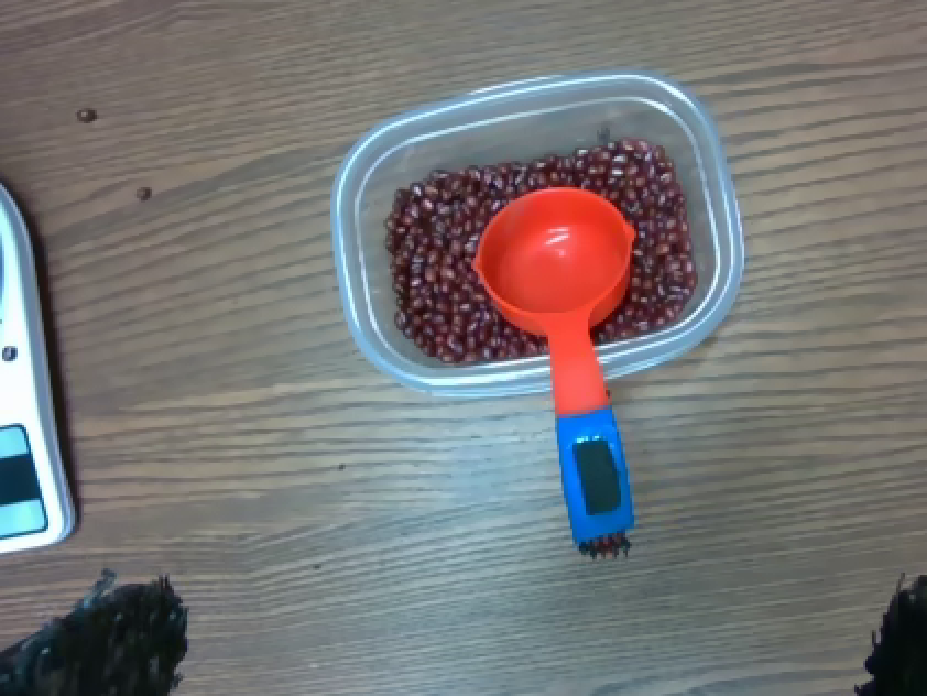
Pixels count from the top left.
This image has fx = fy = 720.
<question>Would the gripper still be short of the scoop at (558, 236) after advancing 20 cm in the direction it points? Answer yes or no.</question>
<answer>yes</answer>
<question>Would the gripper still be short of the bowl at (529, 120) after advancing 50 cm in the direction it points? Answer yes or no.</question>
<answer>no</answer>
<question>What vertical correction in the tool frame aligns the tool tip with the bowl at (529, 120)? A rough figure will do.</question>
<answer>up by 4 cm</answer>
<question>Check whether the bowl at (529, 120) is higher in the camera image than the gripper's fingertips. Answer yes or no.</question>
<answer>yes</answer>
